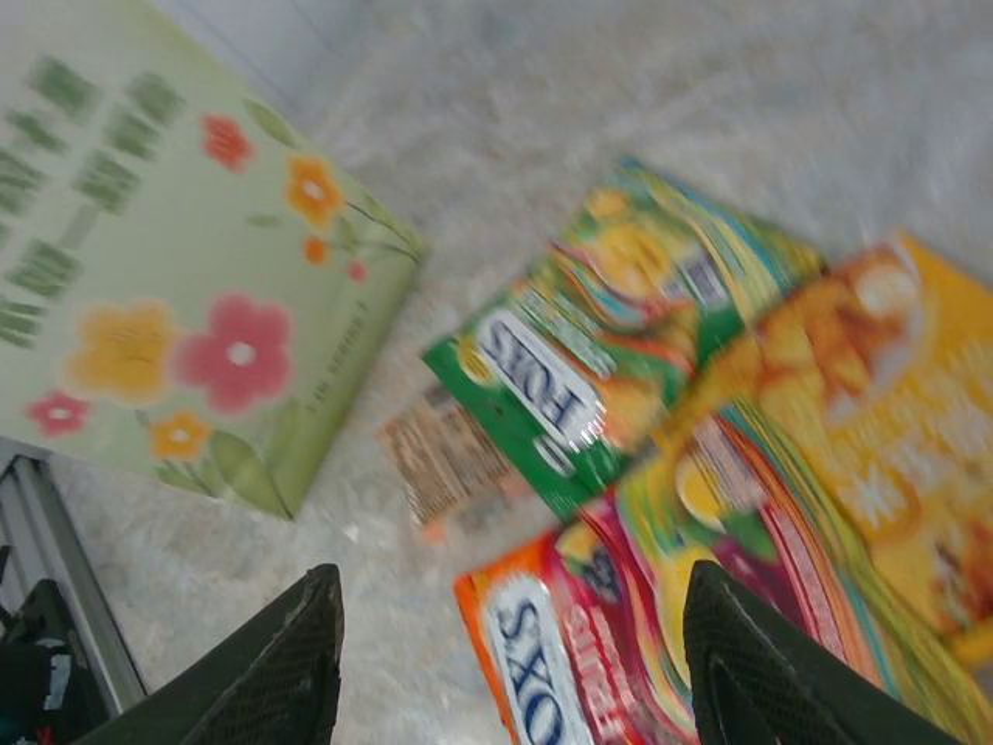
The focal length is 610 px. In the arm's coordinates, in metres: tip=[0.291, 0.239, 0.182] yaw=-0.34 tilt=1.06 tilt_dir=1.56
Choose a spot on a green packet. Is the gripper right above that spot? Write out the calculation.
Green packet: pixel (581, 356)
Where the gripper would land: (751, 666)
Gap right in the picture ≈ -0.046 m
Gap up in the picture ≈ 0.133 m
Picture right, in the arm's axes = (cos(yaw), sin(yaw)) = (cos(-0.34), sin(-0.34)) = (0.943, -0.333)
Picture up, in the arm's axes = (-sin(yaw), cos(yaw)) = (0.333, 0.943)
Move = gap right · picture right + gap up · picture up = -0.046 · (0.943, -0.333) + 0.133 · (0.333, 0.943) = (0.001, 0.141) m
Target = tip + move = (0.291, 0.239) + (0.001, 0.141) = (0.292, 0.380) m
Distance to move = √(0.001² + 0.141²) = 0.141 m
Lined up (within 0.02 m)? 0.141 ≥ 0.02, so no
